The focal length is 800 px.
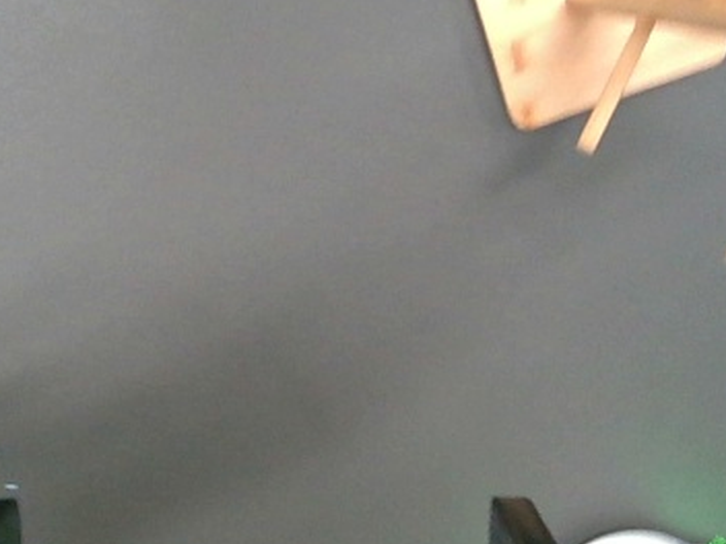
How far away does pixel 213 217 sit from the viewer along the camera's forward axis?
0.618m

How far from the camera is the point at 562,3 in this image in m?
0.568

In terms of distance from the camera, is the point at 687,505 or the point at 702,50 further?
the point at 687,505

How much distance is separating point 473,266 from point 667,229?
0.152 metres

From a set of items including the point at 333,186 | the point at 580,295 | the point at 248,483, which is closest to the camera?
the point at 333,186

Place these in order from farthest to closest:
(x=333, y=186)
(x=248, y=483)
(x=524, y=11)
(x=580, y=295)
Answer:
(x=248, y=483), (x=580, y=295), (x=333, y=186), (x=524, y=11)

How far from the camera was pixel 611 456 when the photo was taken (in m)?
0.716

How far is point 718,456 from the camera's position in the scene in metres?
0.720

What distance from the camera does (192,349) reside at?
658 millimetres

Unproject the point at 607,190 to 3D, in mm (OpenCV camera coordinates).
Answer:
(186, -63, 629)

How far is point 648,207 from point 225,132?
1.085 ft

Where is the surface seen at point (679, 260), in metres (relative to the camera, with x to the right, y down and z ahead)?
(0.249, -0.010, 0.653)

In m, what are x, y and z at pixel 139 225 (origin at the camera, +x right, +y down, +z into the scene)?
(-0.177, -0.037, 0.618)

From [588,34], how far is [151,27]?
314mm

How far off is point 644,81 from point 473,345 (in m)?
0.242

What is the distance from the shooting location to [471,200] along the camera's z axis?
2.052ft

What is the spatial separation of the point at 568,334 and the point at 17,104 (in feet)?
1.549

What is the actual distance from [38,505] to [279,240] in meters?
0.338

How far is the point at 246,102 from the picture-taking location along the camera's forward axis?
0.588 m

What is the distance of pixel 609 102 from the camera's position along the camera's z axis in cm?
44.3

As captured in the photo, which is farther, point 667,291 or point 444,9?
point 667,291

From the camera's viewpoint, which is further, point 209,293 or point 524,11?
point 209,293

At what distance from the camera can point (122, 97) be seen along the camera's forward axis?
1.905 ft
